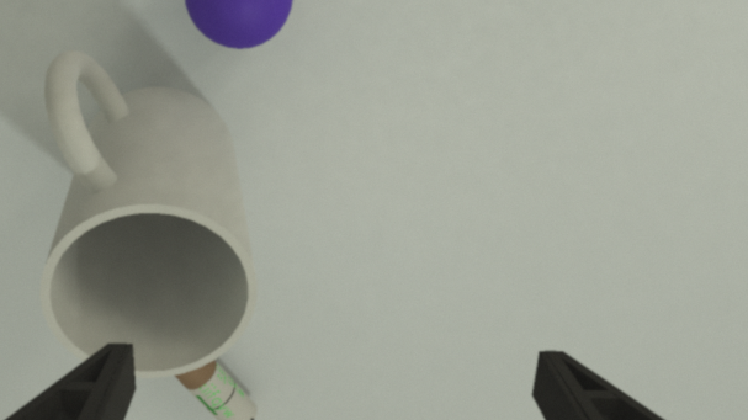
Q1. How far ahead of the fingertips, in the direction they point, is pixel (443, 208)?
A1. 21.1 cm.

Q2. How far ahead of the fingertips, in the direction they point, is the battery located at (221, 395)?
A2. 18.7 cm.

Q3. How far ahead of the fingertips, in the direction they point, is pixel (333, 355)?
A3. 21.6 cm.

Q4. What two moves in the plane normal to the approach direction would put the TCP in line with the battery located at (221, 395)?
A4. Left 4.9 cm and down 14.1 cm.

Q5. What left-right shift would put the TCP in line with pixel (443, 208)?
A5. Right 6.8 cm.

